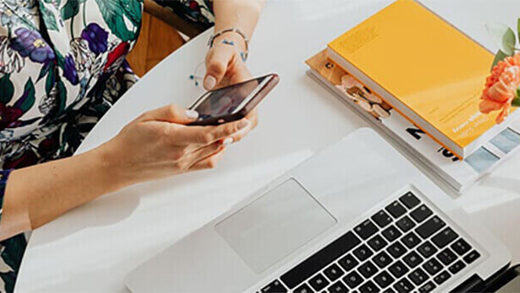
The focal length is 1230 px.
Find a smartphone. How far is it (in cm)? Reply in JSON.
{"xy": [232, 100], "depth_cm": 148.8}
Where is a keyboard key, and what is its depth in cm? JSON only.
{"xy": [320, 260], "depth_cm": 140.5}
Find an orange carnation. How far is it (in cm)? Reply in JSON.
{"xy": [506, 82], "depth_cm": 125.9}
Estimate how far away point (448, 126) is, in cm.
147.7
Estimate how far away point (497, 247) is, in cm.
138.9
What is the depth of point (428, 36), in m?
1.57
